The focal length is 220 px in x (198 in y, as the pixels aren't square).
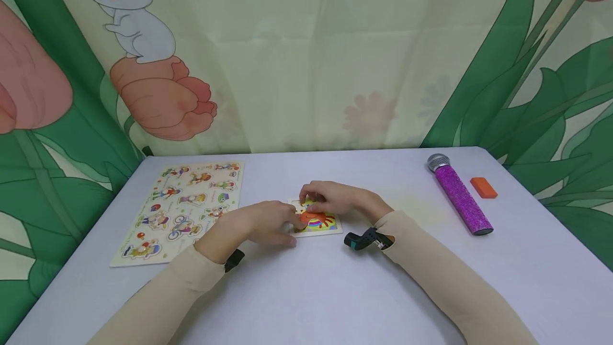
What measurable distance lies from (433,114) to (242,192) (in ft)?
1.855

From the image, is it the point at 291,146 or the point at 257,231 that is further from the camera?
the point at 291,146

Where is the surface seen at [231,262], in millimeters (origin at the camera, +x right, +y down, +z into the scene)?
(-124, 170, 384)

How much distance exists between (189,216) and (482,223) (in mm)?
610

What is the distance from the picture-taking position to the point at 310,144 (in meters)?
0.683

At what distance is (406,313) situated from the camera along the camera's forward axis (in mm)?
363

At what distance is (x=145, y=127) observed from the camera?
581mm

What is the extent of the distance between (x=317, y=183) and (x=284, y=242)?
15.2 centimetres

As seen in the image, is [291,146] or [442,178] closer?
[442,178]

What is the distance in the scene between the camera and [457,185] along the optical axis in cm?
51.2

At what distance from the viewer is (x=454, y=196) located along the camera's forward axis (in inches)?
19.79

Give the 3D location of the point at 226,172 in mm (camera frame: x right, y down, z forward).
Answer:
(-208, -2, 599)

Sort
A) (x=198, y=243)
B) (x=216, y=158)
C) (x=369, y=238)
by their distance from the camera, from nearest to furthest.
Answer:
1. (x=198, y=243)
2. (x=369, y=238)
3. (x=216, y=158)

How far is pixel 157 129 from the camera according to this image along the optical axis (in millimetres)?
585

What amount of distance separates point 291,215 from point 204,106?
401 millimetres

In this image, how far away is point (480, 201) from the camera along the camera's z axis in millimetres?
515

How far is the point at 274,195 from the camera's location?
543 mm

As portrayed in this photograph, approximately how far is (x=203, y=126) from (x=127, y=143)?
0.205m

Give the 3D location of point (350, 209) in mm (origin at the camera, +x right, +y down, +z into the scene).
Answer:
(91, 79, 431)

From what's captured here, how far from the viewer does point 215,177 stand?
1.913 feet

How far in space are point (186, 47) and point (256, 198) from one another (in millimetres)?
394

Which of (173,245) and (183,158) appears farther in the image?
(183,158)

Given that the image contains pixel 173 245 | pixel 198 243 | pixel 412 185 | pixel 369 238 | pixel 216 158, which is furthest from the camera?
pixel 216 158
